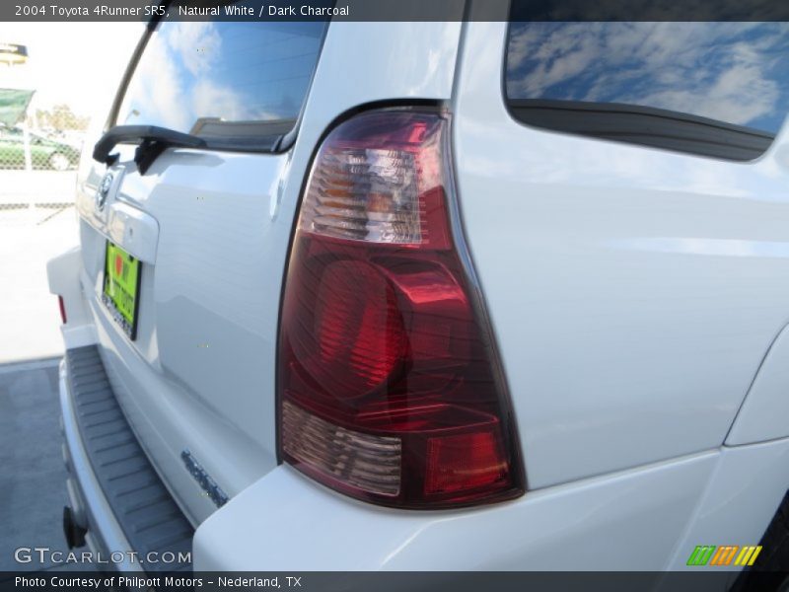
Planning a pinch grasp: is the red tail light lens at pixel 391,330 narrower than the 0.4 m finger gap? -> yes
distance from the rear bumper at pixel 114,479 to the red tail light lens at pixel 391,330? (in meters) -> around 0.81 m
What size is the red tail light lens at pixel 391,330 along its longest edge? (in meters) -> around 0.49 m
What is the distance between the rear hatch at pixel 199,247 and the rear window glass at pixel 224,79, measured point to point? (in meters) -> around 0.32 m
